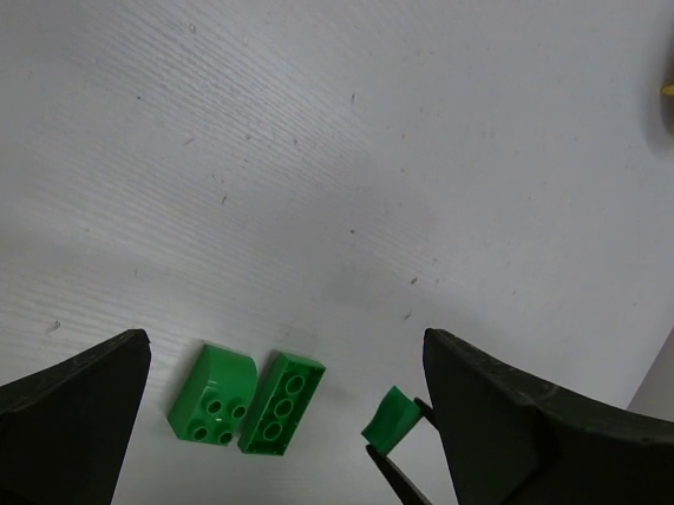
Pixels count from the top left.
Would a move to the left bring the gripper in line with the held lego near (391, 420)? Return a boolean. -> False
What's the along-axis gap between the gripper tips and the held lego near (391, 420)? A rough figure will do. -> That'd be 2cm.
